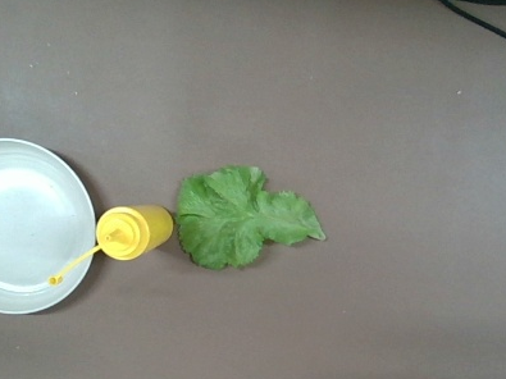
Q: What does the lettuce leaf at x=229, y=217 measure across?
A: 5.6 in
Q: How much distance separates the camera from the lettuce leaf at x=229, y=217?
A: 22.3 in
